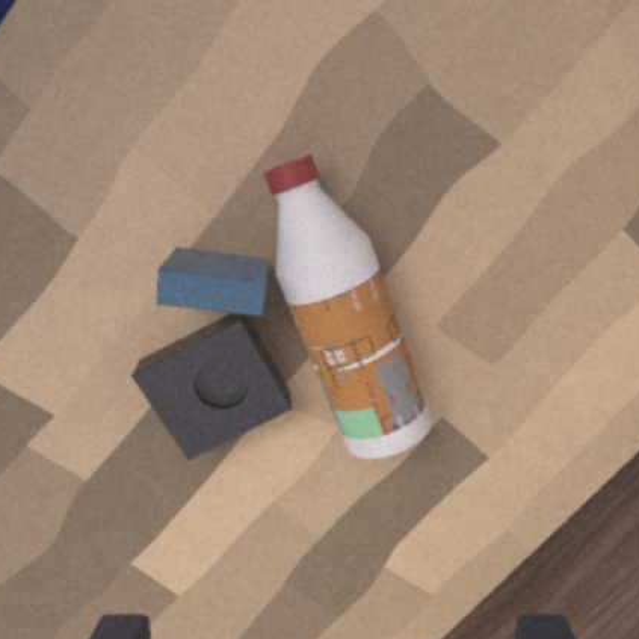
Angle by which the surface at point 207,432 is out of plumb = 90°
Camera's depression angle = 74°
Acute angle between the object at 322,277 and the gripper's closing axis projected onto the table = 69°
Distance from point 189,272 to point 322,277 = 7 cm
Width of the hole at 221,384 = 3 cm
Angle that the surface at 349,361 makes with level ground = 15°
